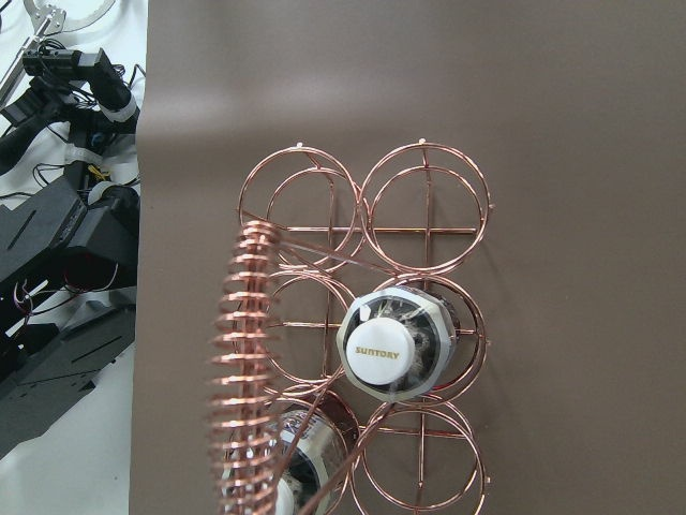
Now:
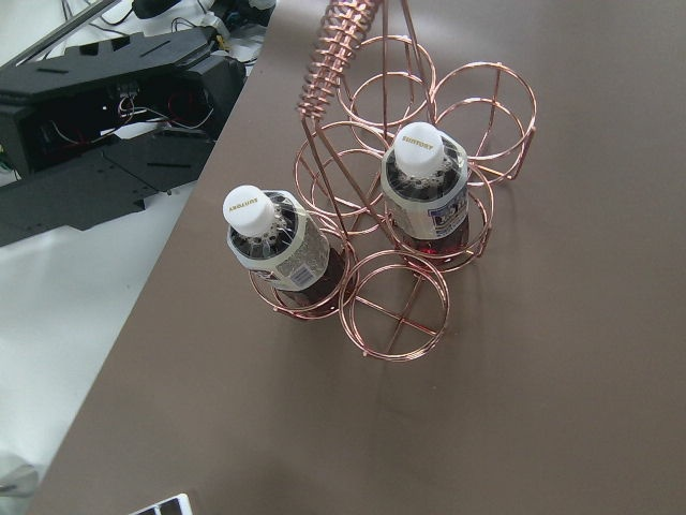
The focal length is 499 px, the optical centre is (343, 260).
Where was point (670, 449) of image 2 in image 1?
out of view
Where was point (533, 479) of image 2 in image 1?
out of view
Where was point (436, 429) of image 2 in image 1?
out of view
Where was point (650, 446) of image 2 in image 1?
out of view
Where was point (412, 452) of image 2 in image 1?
out of view
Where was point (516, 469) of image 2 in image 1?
out of view
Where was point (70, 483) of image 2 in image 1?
out of view
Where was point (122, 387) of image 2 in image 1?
out of view
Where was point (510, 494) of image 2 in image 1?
out of view
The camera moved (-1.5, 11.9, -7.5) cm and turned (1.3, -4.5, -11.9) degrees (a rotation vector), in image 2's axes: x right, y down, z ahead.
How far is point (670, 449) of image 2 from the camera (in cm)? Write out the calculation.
Match in image 1: out of view, so can't triangulate
Estimated depth ≈ 42.9 cm
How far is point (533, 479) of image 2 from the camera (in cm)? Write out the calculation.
Match in image 1: out of view, so can't triangulate
Estimated depth ≈ 45.2 cm
